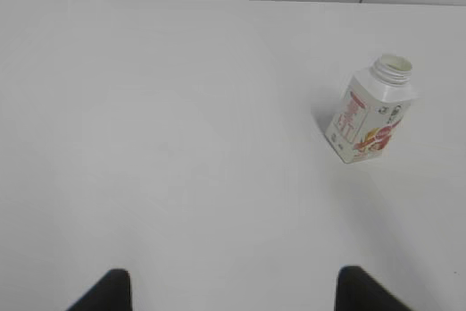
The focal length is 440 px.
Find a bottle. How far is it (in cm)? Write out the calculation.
Position in the image: (372, 108)
Opposite edges: (340, 158), (402, 57)
Span in pixels = √((402 − 340)² + (158 − 57)²) = 119 px
True span ≈ 11.4 cm
Depth = focal length × true span ÷ span in pixels = 440 × 11.4 ÷ 119 = 42.2 cm
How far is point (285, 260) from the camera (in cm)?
37.4
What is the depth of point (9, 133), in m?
0.433
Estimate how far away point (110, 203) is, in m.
0.392
